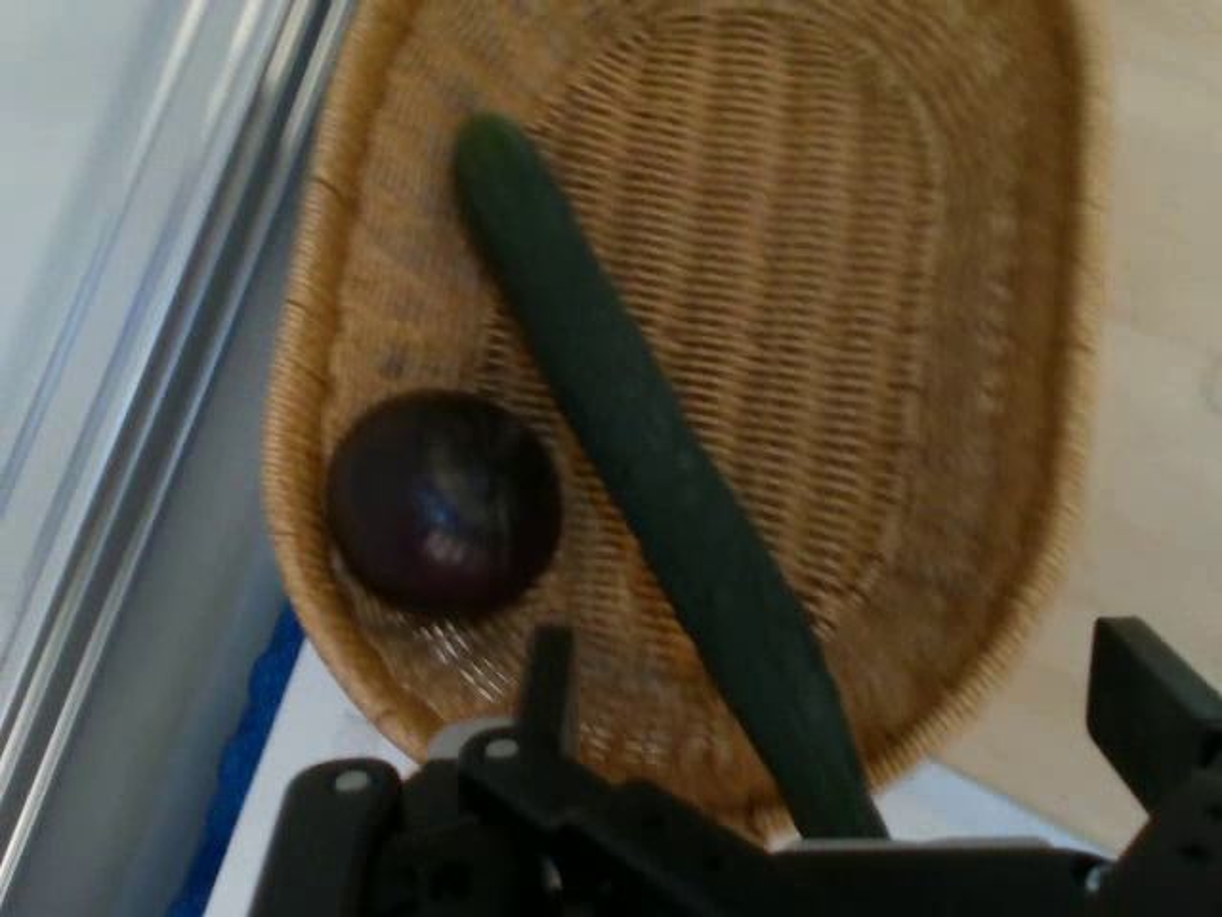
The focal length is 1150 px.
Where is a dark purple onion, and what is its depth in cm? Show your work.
Pixel: (443, 488)
Endpoints: (327, 502), (560, 502)
Apparent size = 560 - 327 = 233 px
Real size: about 7.7 cm
Depth = focal length * real size / apparent size = 1150 * 7.7 / 233 = 38.0 cm
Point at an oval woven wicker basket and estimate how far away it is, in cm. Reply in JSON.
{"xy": [837, 199], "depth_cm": 43.6}
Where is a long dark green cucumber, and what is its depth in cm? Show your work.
Pixel: (728, 591)
Endpoints: (621, 510), (710, 458)
Apparent size = sqrt((710 - 621)^2 + (510 - 458)^2) = 103 px
Real size: about 3.3 cm
Depth = focal length * real size / apparent size = 1150 * 3.3 / 103 = 36.8 cm
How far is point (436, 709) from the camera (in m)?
0.383
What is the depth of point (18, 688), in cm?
51.5
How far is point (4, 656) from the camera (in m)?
0.511
